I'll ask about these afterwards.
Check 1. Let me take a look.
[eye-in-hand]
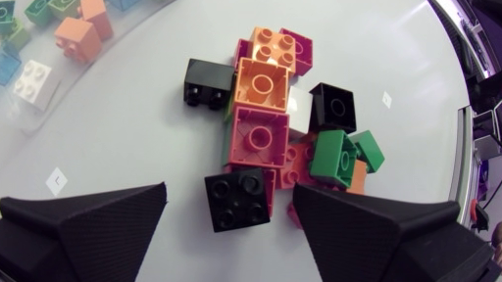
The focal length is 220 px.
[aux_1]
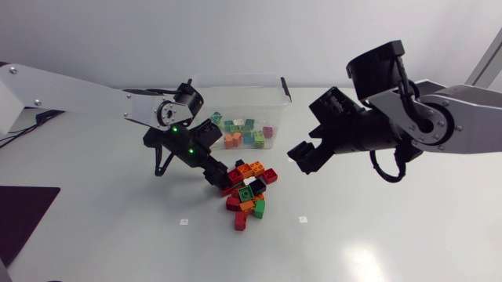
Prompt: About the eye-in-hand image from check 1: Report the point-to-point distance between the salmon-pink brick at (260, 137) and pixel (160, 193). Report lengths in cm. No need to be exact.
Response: 6 centimeters

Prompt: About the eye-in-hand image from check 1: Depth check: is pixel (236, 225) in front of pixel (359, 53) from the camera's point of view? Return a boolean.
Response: True

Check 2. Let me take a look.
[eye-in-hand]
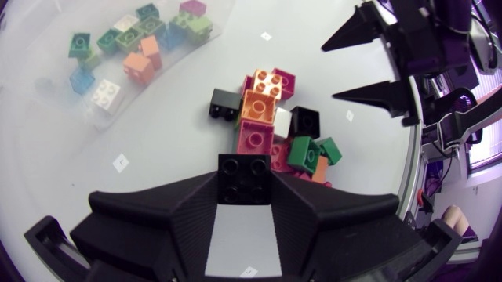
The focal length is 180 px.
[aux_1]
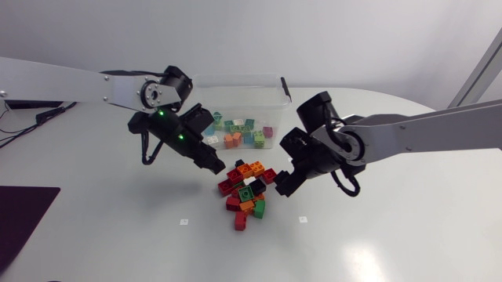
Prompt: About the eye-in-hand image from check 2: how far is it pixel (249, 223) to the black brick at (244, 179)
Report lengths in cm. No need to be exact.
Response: Estimated: 11 centimeters.

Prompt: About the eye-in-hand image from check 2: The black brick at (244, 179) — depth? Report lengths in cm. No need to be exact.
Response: It's about 10 centimeters away.

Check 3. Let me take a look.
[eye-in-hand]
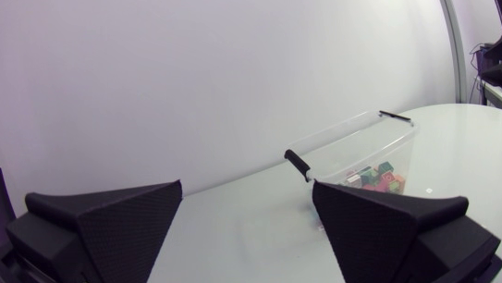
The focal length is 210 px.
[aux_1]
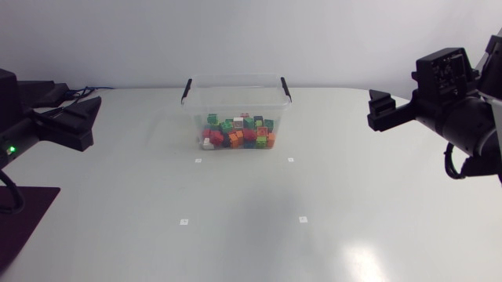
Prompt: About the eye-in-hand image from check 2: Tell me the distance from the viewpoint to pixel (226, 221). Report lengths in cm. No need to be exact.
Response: Depth: 18 centimeters.

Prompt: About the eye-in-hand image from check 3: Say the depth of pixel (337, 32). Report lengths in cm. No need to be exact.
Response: I'd estimate 68 centimeters.

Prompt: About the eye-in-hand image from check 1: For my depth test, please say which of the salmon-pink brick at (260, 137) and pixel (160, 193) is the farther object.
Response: The salmon-pink brick at (260, 137) is more distant.

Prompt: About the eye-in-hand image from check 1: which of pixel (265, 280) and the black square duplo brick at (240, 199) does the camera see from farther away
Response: Pixel (265, 280) is the more distant one.

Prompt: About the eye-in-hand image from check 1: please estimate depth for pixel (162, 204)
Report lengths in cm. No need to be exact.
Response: The camera is 10 centimeters from pixel (162, 204).

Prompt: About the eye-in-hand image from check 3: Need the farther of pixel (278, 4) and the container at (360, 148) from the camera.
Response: Pixel (278, 4) is the more distant one.

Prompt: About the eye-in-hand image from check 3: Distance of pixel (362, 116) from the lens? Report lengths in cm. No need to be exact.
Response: Close to 50 centimeters.

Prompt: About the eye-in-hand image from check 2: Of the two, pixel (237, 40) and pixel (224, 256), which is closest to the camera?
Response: Pixel (224, 256) is nearer the lens.

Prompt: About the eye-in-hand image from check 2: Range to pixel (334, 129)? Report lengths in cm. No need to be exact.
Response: 25 centimeters or so.

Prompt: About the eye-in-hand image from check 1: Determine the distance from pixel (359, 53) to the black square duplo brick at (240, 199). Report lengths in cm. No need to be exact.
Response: About 23 centimeters apart.

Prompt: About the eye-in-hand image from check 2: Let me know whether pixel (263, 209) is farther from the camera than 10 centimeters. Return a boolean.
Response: True

